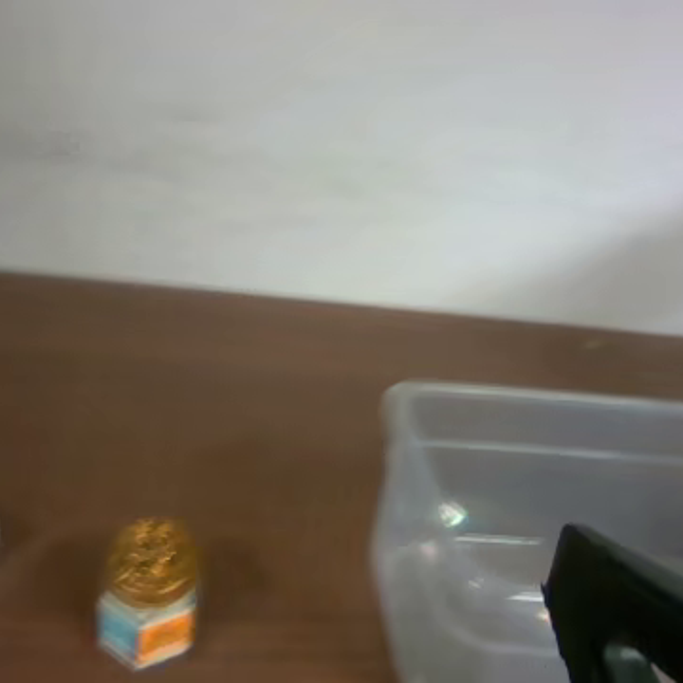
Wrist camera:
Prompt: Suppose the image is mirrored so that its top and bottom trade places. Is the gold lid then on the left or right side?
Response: left

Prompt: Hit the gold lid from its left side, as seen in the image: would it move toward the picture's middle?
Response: yes

